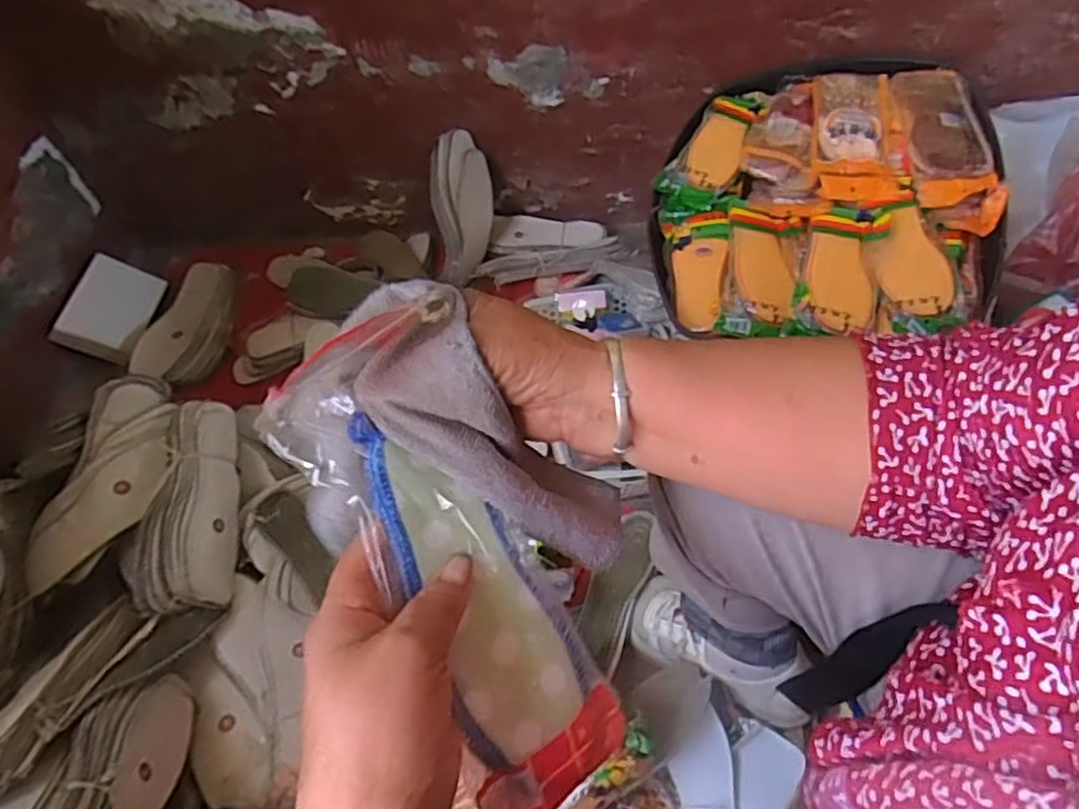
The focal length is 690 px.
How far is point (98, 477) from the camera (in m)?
0.758
